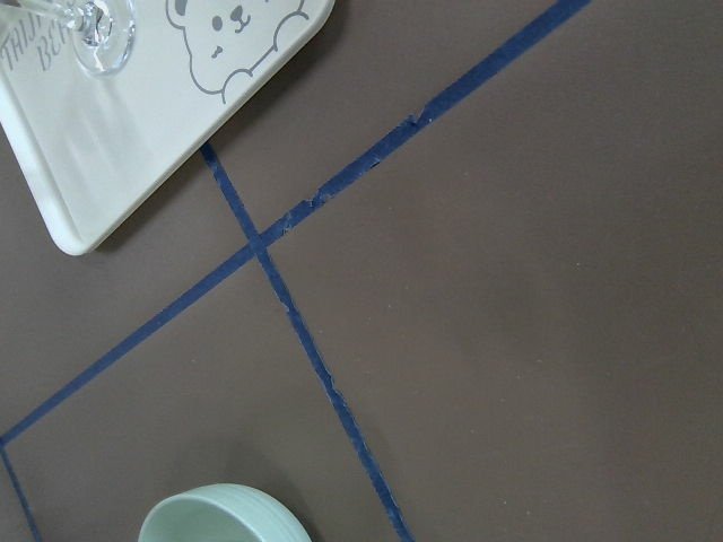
<question>Is the separation between the surface at (75, 314) and the camera under 1000 mm? Return a boolean.</question>
<answer>true</answer>
<question>Is the surface at (558, 73) less than 400 mm out from the lens? Return a boolean.</question>
<answer>true</answer>
<question>Range to the surface at (515, 382)? Roughly is fine.</question>
<answer>approximately 272 mm</answer>
<question>What's the range from the camera to the surface at (163, 377)? Roughly is fine.</question>
<answer>approximately 397 mm</answer>
<question>Looking at this photo, is the surface at (705, 23) farther from the camera than the surface at (452, 143)? Return a boolean.</question>
<answer>false</answer>
